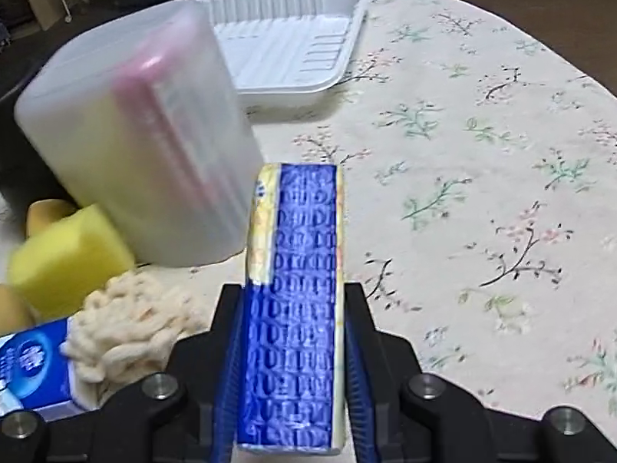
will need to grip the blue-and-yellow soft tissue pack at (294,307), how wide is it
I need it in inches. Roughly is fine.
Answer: 1 in
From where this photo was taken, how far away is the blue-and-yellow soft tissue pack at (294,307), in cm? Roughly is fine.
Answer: 11 cm
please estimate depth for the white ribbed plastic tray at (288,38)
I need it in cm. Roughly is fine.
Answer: 45 cm
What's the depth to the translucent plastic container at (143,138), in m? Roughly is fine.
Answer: 0.21 m
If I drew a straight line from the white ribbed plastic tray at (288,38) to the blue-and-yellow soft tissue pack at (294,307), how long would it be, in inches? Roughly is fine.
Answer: 15 in
